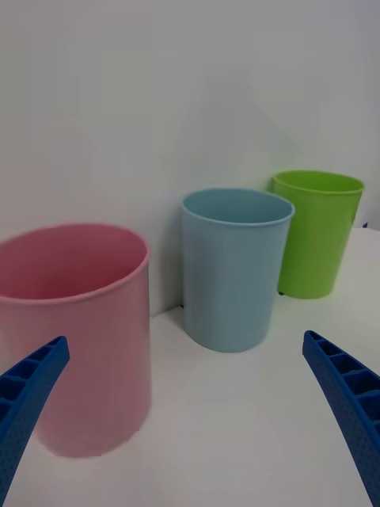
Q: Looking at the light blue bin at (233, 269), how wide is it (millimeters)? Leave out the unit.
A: 145
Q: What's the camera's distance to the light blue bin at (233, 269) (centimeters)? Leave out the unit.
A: 42.0
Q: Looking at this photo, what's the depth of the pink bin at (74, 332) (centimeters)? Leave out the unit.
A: 26.3
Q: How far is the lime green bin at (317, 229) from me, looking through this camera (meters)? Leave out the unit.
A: 0.555
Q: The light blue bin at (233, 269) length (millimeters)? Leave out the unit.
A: 267
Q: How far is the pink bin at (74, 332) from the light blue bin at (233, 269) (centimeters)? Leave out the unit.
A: 22.6
